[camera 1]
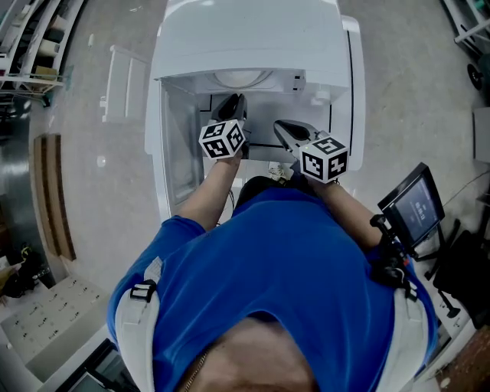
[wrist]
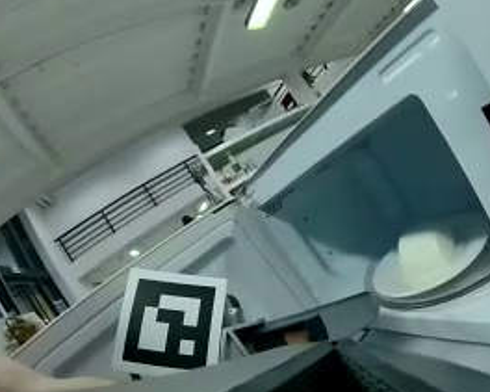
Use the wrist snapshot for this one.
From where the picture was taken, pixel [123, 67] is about 2.59m away.
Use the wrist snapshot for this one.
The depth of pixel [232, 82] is 3.61m.
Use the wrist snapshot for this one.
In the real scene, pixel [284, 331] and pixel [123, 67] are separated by 2.99m, point to point.
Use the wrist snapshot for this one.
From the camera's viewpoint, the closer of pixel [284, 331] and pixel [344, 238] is pixel [284, 331].
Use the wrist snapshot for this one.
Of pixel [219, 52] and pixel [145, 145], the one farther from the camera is pixel [145, 145].
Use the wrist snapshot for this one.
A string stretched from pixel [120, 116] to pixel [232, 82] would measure 1.43m.
